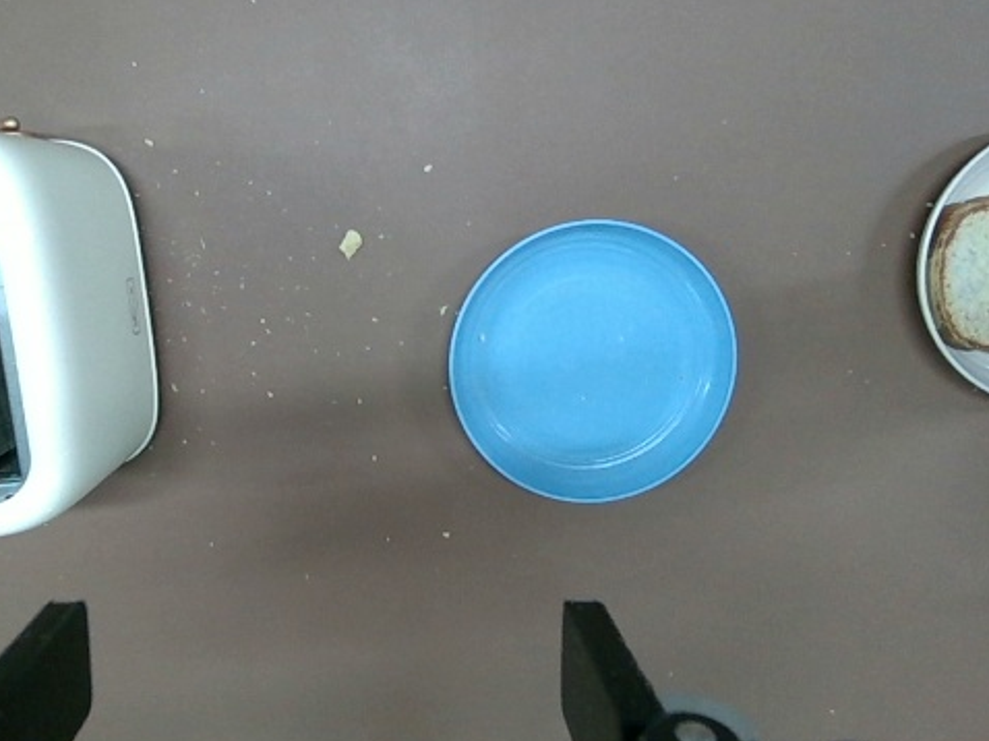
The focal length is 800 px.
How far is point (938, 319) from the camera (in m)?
0.547
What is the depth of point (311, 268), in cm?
57.0
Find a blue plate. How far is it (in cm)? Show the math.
Position in the image: (594, 332)
Edges: (450, 361), (735, 361)
Size in pixels = 735 - 450 = 285 px
Real size: about 19.7 cm
Distance from the camera = focal length * real size / size in pixels = 800 * 19.7 / 285 = 55.3 cm
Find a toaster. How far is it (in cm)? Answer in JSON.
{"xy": [7, 224], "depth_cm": 41.1}
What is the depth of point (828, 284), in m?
0.563
